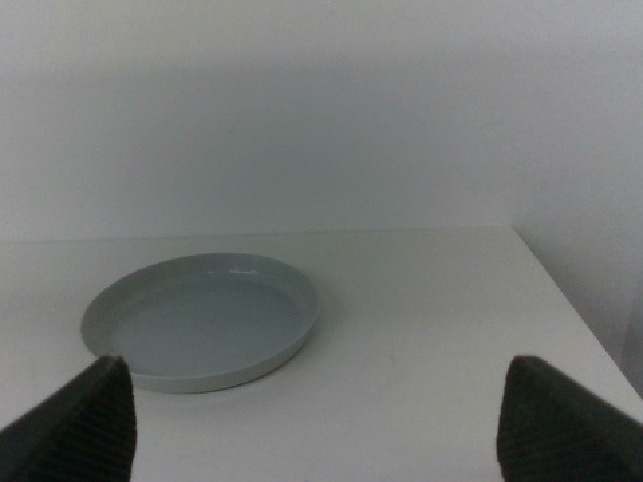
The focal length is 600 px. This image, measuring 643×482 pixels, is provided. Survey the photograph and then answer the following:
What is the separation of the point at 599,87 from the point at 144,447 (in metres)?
0.523

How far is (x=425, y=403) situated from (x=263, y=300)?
0.571 feet

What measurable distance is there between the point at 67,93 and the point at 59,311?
223 mm

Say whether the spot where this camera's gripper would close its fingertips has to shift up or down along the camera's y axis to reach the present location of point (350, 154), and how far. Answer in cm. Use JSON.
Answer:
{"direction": "up", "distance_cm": 12.1}

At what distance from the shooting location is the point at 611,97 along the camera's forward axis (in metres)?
0.610

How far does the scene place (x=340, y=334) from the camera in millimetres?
480

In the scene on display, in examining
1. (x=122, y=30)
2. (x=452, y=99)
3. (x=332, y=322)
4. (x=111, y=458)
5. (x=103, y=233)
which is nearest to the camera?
(x=111, y=458)

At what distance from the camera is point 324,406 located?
402 mm

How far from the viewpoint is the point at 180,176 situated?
0.634 meters

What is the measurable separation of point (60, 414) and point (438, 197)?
0.591 m

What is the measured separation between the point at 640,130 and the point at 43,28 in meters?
0.591

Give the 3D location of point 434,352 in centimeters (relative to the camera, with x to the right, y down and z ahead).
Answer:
(8.4, 8.3, 45.8)

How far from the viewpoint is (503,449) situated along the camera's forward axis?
0.393ft

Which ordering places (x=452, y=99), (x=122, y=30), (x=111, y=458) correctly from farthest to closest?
(x=452, y=99), (x=122, y=30), (x=111, y=458)

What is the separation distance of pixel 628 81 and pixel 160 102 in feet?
1.497

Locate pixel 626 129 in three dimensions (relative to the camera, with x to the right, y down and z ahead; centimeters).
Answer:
(30.1, -11.1, 62.3)

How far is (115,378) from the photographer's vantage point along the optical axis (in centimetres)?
10.5

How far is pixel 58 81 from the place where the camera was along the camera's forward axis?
0.588m

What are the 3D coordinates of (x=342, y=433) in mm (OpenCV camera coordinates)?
(13, 120, 381)

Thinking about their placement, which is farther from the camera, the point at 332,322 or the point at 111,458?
the point at 332,322

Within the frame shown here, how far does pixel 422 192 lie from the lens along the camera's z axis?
2.129ft

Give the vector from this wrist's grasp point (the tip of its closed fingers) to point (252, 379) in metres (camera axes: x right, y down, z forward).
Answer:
(-0.048, 0.066, 0.306)

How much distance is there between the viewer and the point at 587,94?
0.608m

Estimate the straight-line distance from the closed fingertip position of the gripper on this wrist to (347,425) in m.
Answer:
0.282

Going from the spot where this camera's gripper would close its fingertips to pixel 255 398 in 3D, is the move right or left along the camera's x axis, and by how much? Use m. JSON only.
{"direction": "left", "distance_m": 0.044}

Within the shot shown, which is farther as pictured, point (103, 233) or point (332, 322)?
point (103, 233)

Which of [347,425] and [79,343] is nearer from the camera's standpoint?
[347,425]
